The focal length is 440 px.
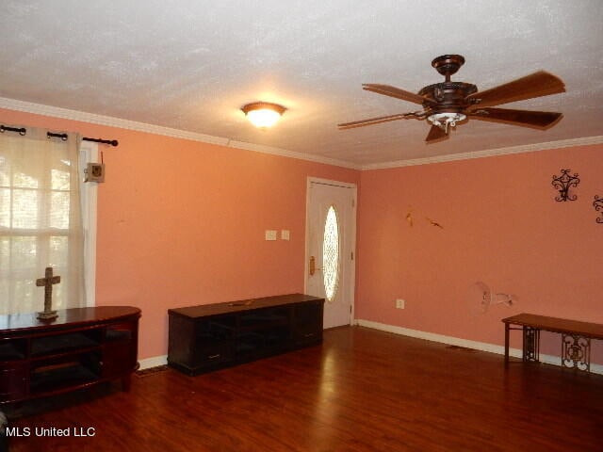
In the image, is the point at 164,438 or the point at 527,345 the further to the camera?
the point at 527,345

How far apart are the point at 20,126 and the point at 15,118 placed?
0.08m

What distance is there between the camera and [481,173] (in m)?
5.14

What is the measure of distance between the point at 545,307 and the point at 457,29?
12.0ft

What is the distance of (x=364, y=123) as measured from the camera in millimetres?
2596

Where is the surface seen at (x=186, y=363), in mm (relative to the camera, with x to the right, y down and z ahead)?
(-1057, 1256, 4055)

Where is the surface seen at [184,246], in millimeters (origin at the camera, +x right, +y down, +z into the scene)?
(-1184, 204, 4469)

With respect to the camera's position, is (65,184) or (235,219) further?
(235,219)

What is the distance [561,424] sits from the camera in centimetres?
315

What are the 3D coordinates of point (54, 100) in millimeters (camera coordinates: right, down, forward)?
(-1904, -968, 3408)

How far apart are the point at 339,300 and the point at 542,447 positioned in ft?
11.5

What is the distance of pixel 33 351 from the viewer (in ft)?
10.0

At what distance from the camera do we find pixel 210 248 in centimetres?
469

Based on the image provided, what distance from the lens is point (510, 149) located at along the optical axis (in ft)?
16.0

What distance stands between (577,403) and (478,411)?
909 millimetres

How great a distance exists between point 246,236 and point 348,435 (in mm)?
2635

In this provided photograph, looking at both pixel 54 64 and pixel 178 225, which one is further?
pixel 178 225

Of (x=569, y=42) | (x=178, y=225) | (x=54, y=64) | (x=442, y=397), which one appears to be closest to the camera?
(x=569, y=42)

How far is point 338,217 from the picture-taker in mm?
6109

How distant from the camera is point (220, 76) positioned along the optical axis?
9.16 feet

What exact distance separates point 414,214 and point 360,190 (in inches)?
37.3

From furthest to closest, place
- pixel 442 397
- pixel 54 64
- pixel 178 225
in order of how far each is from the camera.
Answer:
pixel 178 225 → pixel 442 397 → pixel 54 64

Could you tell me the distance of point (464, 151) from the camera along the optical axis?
5.12 m
